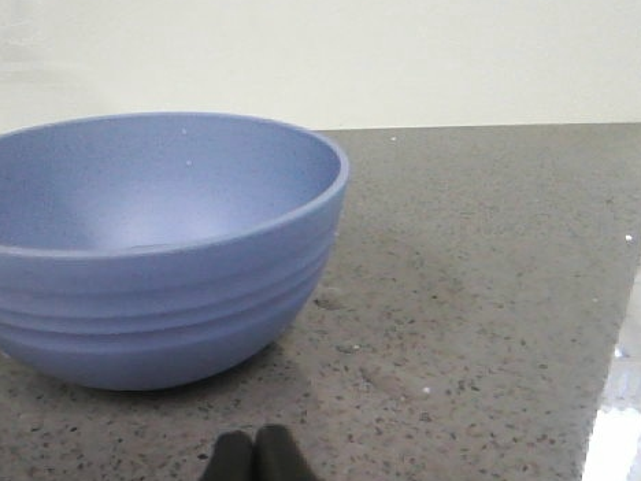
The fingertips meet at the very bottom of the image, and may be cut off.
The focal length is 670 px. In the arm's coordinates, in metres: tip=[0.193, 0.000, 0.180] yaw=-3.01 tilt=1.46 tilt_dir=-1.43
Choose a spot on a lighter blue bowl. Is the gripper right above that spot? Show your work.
Lighter blue bowl: pixel (97, 270)
Where the gripper would land: below the image
Gap right in the image: about -0.039 m
Gap up in the image: about 0.068 m
Image right, in the arm's axes = (cos(yaw), sin(yaw)) = (cos(-3.01), sin(-3.01)) = (-0.991, -0.131)
Image up, in the arm's axes = (-sin(yaw), cos(yaw)) = (0.131, -0.991)
Move = gap right * image right + gap up * image up = -0.039 * (-0.991, -0.131) + 0.068 * (0.131, -0.991) = (0.048, -0.062) m
New position = tip + move = (0.193, 0.000) + (0.048, -0.062) = (0.241, -0.062) m
Length of the move = sqrt(0.048^2 + (-0.062)^2) = 0.078 m
Lined up (within 0.02 m)? 0.078 >= 0.02, so no
